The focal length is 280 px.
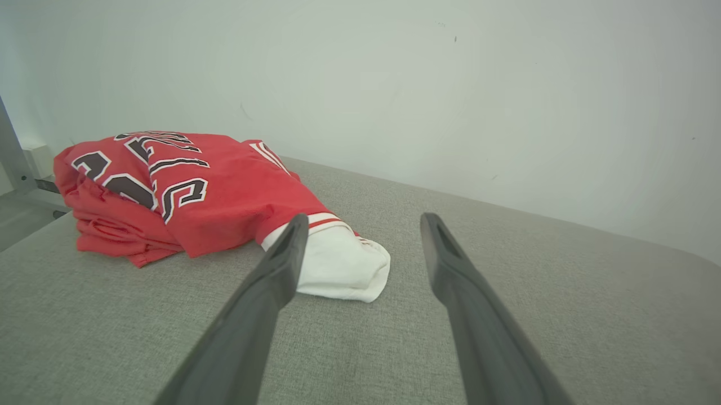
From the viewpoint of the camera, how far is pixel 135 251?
0.22 meters

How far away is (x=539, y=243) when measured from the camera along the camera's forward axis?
0.39m

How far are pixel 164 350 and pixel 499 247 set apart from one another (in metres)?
0.36

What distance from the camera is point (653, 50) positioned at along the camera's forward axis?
488 millimetres

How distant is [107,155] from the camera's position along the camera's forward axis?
0.756ft

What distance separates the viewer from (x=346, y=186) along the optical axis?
42.7 cm

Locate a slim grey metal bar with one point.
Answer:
(9, 147)

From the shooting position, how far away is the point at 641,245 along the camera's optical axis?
1.525 feet

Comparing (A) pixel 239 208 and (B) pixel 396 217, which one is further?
(B) pixel 396 217

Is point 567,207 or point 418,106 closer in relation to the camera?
point 418,106

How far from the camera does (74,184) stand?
251 millimetres

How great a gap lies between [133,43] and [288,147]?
1.285 ft

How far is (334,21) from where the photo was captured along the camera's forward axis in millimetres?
520

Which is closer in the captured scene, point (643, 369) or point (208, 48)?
point (643, 369)

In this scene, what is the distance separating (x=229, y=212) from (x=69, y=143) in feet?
2.69

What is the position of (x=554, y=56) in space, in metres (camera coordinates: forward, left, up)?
(0.514, -0.377, 0.308)

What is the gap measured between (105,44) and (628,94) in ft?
3.66

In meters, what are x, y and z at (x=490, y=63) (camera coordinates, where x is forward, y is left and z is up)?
(0.530, -0.257, 0.298)
